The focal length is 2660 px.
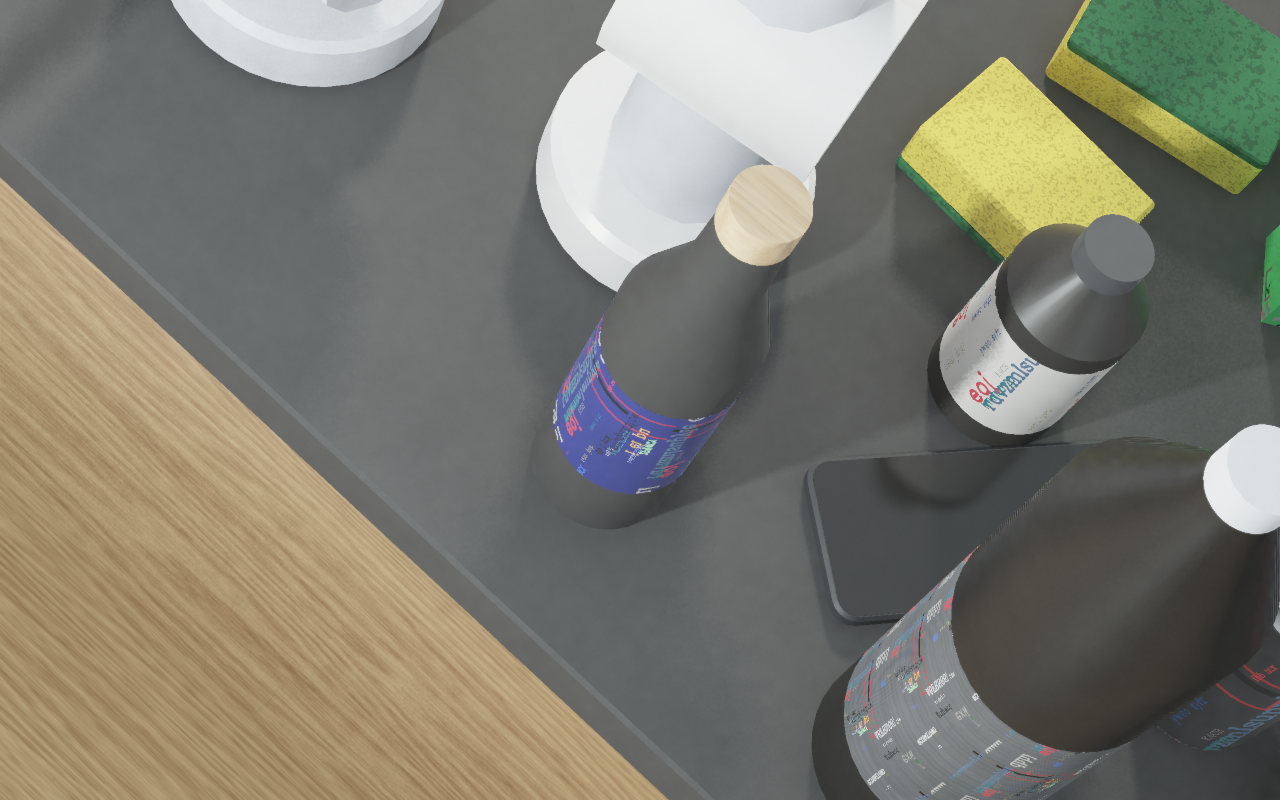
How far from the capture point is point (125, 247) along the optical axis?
1085 millimetres

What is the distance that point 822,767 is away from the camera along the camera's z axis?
1064mm

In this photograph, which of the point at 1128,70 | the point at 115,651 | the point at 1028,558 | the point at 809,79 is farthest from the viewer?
the point at 115,651

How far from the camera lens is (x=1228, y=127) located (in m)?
1.220

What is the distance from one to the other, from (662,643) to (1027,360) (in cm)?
18.9

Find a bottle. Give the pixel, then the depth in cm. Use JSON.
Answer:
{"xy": [1066, 628], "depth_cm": 86.4}

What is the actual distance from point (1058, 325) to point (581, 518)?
8.19 inches

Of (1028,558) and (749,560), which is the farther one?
(749,560)

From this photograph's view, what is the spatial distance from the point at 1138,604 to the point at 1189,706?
0.259 metres

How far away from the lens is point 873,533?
1113 millimetres

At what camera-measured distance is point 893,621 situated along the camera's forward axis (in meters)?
1.105

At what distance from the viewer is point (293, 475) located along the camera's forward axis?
5.648 feet

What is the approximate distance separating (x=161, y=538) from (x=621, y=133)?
0.676 m

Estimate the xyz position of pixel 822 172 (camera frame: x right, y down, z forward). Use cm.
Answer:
(8.2, -10.2, 118.9)

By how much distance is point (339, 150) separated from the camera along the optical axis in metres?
1.129

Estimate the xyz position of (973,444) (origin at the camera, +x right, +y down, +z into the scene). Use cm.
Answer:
(14.5, 1.9, 115.3)

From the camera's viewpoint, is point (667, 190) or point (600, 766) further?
point (600, 766)

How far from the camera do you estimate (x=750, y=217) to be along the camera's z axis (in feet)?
2.936
